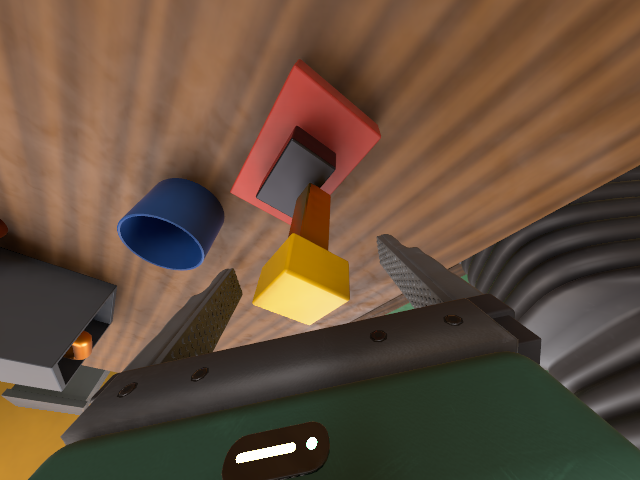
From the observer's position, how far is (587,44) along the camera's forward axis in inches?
7.06

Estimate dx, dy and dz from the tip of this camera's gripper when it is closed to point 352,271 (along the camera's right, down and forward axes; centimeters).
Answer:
(6.3, 3.2, 20.5)

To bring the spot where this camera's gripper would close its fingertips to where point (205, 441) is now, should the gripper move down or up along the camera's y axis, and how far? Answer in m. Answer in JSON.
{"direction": "down", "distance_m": 0.020}

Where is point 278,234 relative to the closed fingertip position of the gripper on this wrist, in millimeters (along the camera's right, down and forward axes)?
(-50, -28, 155)

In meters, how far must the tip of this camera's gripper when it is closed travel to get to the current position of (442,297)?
0.11

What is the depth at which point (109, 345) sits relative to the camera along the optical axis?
2.312ft

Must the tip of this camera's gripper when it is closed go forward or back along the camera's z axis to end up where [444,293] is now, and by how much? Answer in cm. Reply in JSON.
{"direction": "back", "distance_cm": 9.0}

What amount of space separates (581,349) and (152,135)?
628 millimetres

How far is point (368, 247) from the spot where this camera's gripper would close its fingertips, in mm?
182

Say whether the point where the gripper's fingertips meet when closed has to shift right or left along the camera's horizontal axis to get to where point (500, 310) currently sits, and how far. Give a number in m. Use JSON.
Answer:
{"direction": "right", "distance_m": 0.068}

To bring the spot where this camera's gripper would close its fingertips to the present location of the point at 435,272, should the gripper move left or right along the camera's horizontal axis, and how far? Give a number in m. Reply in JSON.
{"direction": "right", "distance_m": 0.063}

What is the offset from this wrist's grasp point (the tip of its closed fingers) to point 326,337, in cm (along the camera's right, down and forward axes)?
(1.1, 0.8, -11.6)

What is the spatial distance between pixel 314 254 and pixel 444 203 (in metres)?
0.22

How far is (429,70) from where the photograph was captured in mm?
196

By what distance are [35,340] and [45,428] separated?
4229 mm

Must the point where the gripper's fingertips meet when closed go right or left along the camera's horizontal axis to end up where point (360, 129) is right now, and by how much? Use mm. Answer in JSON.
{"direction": "right", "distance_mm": 44}

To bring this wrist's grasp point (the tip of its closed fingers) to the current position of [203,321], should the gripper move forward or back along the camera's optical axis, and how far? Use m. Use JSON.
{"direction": "back", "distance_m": 0.058}

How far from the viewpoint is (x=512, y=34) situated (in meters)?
0.18

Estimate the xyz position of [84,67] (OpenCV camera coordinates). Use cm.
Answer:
(-20.8, -15.2, 20.9)

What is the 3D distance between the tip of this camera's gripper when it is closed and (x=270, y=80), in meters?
0.17
